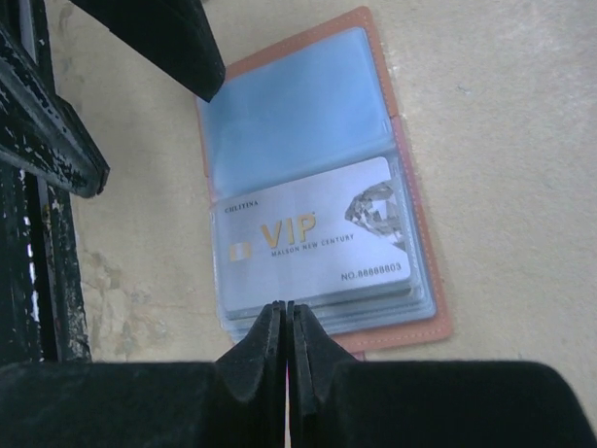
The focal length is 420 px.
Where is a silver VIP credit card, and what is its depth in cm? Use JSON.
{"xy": [310, 241], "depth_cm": 18.6}
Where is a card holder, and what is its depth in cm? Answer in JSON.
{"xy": [301, 120], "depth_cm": 19.9}
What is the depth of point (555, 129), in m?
0.175
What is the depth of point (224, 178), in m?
0.207
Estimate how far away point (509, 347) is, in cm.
17.2
